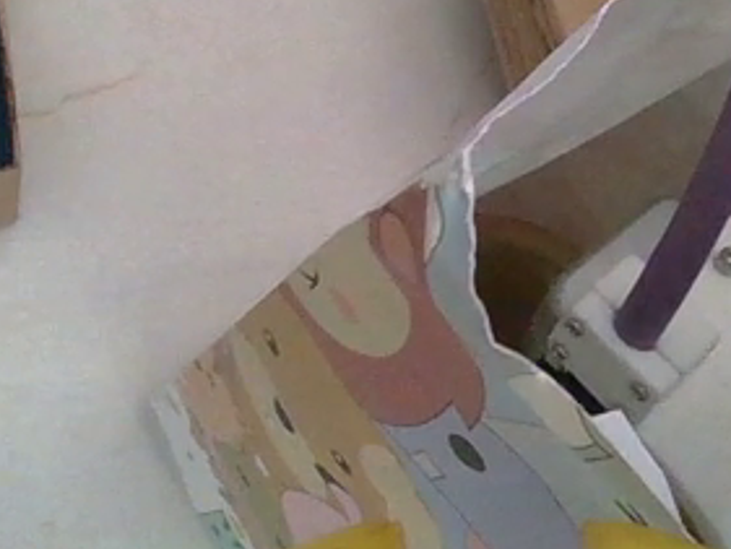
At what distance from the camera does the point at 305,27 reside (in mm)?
388

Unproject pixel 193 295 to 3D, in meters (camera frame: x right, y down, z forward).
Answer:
(-0.057, 0.006, 0.354)

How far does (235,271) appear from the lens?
1.181ft

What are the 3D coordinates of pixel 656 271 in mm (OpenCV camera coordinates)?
(44, 0, 152)

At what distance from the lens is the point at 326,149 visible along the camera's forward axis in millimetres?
380

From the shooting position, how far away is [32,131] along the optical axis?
0.35 metres

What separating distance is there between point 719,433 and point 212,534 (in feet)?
0.68

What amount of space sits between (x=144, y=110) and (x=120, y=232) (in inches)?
1.74

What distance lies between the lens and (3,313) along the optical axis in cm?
33.4

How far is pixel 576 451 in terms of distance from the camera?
0.13 metres

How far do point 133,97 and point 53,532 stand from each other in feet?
0.47

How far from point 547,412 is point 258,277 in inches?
9.46

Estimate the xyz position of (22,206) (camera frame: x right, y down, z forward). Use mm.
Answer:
(-110, -22, 341)

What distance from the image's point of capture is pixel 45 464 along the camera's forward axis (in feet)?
1.08

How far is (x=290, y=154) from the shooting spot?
1.231 ft

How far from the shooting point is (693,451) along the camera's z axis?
16.4cm
